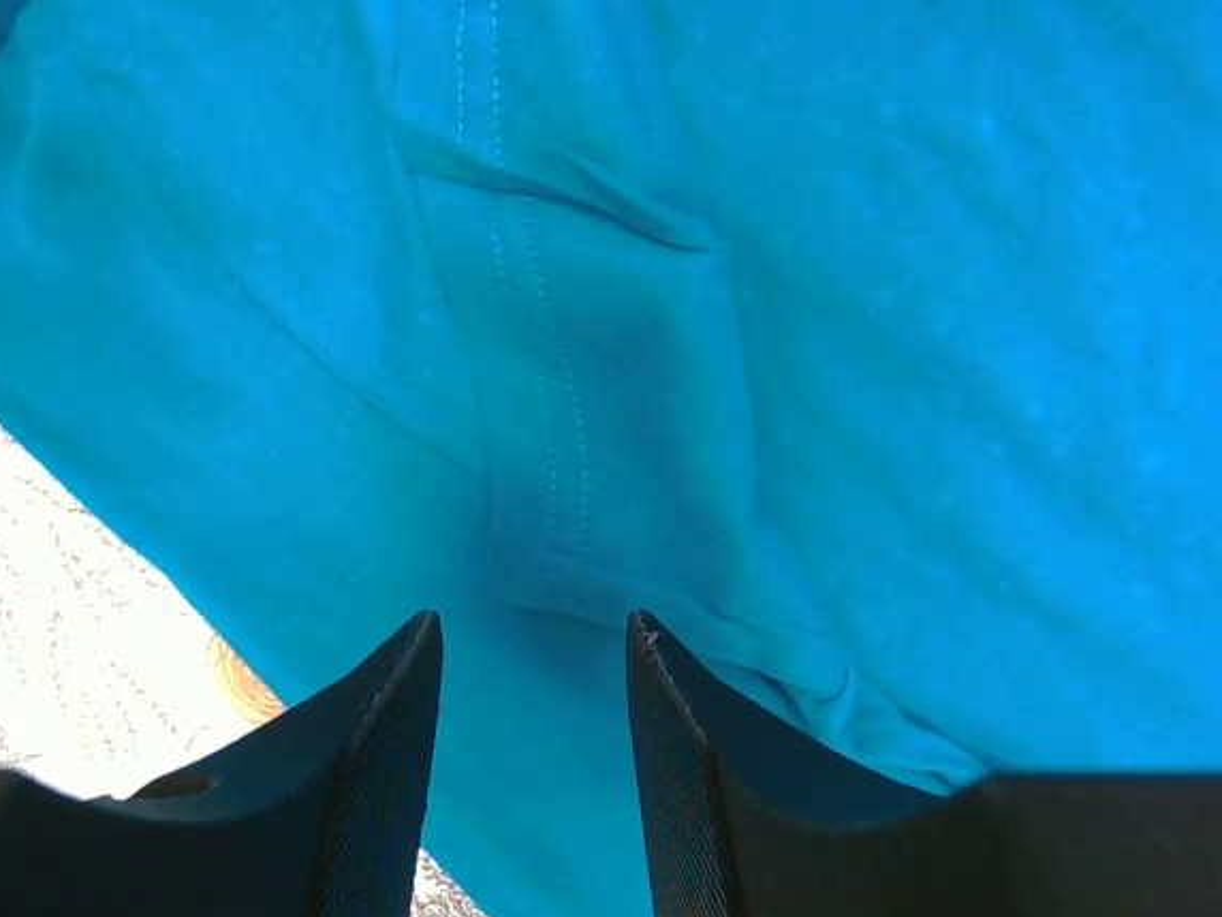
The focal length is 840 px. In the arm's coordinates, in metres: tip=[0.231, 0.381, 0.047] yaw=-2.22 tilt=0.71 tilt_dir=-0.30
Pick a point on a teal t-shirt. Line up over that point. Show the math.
Teal t-shirt: pixel (787, 325)
Spot straight below the gripper: (567, 591)
Error right in the picture ≈ 0.040 m
Error up in the picture ≈ 0.053 m
Picture right, in the arm's axes = (cos(yaw), sin(yaw)) = (cos(-2.22), sin(-2.22)) = (-0.605, -0.797)
Picture up, in the arm's axes = (-sin(yaw), cos(yaw)) = (0.797, -0.605)
Move = error right × picture right + error up × picture up = 0.040 × (-0.605, -0.797) + 0.053 × (0.797, -0.605) = (0.018, -0.064) m
Target = tip + move = (0.231, 0.381) + (0.018, -0.064) = (0.249, 0.317) m
Distance to move = √(0.018² + (-0.064)²) = 0.066 m
Already lined up (within 0.02 m)? 0.066 ≥ 0.02, so no
